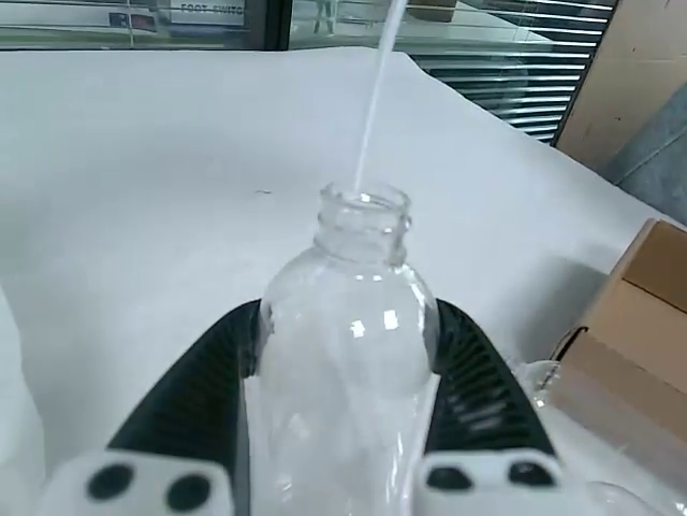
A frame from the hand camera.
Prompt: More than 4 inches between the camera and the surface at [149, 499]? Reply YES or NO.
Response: NO.

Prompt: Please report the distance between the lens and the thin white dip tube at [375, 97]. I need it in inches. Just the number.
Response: 20.4

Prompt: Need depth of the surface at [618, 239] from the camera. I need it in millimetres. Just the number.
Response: 402

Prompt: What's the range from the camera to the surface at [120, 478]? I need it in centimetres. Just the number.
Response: 7.1

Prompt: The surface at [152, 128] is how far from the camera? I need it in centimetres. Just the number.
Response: 40.8

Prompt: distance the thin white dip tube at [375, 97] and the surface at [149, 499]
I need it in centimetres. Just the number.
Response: 49.8

